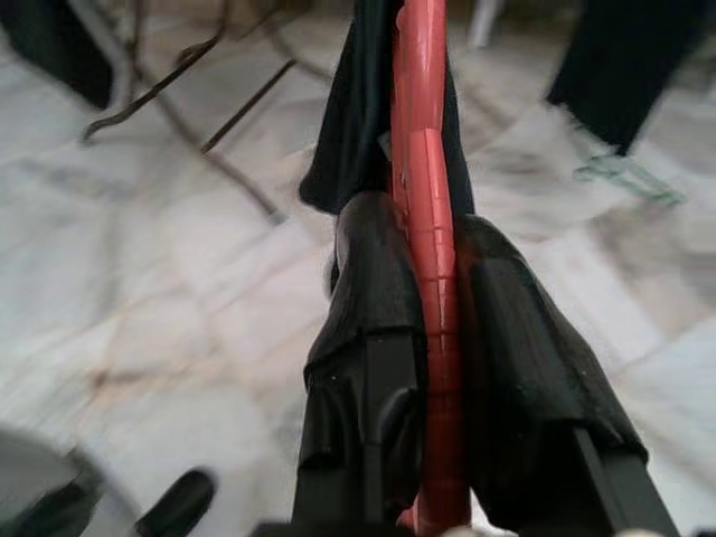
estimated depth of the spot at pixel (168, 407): 31.2 in
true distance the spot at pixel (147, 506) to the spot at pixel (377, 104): 31.3 in
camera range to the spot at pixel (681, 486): 29.5 in
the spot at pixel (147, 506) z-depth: 27.5 in
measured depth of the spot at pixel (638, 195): 42.8 in
